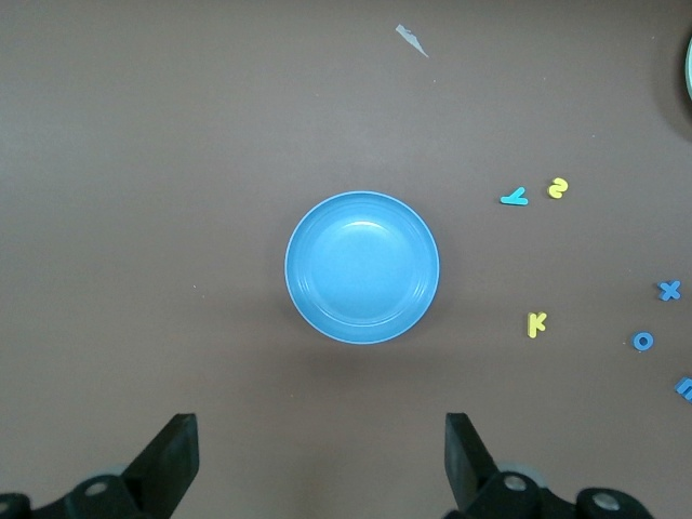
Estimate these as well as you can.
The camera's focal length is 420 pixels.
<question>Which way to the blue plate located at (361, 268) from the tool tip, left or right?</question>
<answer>right</answer>
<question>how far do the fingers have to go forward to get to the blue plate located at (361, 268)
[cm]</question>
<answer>39.3 cm</answer>
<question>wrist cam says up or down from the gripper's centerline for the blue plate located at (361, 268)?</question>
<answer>up</answer>
